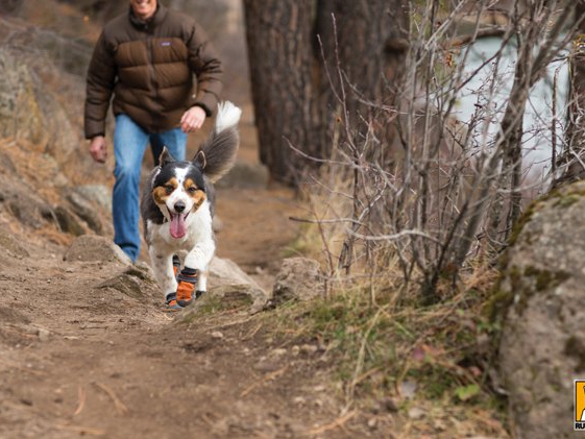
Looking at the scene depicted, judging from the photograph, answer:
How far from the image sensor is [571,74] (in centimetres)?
929

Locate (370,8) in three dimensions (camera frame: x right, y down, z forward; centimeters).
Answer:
(109, -295, 2408)

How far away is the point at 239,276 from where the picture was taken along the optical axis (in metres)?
15.7

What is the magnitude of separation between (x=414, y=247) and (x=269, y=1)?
17.2 m

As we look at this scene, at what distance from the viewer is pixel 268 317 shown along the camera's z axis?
330 inches

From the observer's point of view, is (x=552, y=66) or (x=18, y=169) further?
(x=18, y=169)

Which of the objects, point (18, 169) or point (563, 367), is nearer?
point (563, 367)

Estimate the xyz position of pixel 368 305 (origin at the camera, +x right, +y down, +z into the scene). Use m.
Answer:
(0.35, 0.39, 7.89)

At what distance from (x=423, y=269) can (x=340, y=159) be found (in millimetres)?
12723

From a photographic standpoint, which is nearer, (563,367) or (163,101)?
(563,367)

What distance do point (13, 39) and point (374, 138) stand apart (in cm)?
1300

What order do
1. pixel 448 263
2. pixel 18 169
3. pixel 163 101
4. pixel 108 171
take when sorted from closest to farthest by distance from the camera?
pixel 448 263
pixel 163 101
pixel 18 169
pixel 108 171

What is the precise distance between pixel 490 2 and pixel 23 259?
5913 mm

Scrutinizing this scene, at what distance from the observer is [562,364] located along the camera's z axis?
653cm

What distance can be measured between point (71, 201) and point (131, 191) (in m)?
4.89

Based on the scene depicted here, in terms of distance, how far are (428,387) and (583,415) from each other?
966 millimetres

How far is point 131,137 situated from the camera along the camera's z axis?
14471 mm

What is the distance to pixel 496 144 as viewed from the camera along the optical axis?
7.35m

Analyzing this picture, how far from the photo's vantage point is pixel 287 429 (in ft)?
22.0

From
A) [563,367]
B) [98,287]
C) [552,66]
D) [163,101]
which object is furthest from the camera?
[163,101]

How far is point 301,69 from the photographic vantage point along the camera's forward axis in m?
25.4

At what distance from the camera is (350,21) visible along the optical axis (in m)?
24.3

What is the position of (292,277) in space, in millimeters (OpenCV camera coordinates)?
(0, 292, 8594)
